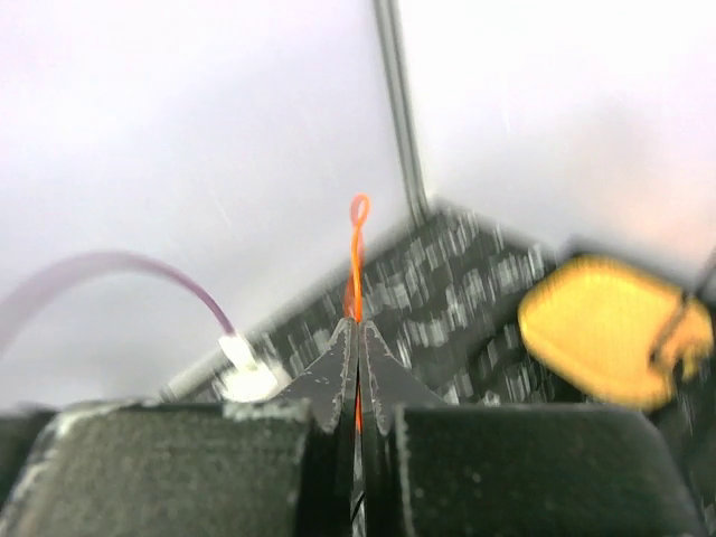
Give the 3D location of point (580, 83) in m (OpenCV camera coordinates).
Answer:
(0.280, -0.245, 0.559)

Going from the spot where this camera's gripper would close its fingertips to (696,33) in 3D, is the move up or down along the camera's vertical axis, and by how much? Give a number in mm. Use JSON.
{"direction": "up", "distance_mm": 262}

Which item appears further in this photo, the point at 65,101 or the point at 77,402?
the point at 77,402

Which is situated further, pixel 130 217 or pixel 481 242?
pixel 481 242

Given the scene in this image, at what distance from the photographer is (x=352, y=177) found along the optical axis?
0.855 meters

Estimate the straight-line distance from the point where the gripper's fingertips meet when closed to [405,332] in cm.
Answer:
58.9

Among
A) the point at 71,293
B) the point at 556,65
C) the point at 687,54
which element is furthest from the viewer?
the point at 71,293

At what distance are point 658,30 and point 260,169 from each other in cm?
55.8

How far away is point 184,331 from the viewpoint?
770 millimetres

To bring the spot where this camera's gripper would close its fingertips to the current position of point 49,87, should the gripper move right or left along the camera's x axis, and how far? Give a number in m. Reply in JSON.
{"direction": "left", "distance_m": 0.365}

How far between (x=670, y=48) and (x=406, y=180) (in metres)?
0.539

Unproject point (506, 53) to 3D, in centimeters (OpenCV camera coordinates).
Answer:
(20.3, -31.2, 61.5)

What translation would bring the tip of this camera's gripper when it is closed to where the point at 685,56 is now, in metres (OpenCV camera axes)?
(0.342, -0.248, 0.307)

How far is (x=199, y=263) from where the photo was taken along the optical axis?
0.731 meters

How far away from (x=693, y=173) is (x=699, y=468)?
1.125 feet

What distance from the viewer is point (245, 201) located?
2.408 ft

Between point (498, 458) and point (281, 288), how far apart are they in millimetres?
853

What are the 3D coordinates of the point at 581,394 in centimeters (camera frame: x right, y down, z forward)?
(29.4, 16.3, 58.5)

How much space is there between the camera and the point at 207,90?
61.7 cm

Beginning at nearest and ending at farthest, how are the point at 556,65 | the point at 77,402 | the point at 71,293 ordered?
the point at 556,65 → the point at 71,293 → the point at 77,402

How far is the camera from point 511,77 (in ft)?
2.072

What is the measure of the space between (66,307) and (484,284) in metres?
0.659

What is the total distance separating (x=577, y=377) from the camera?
0.544 meters

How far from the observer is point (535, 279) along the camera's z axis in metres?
0.753

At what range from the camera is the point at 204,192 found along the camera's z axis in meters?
0.682

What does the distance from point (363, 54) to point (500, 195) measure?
1.135 ft
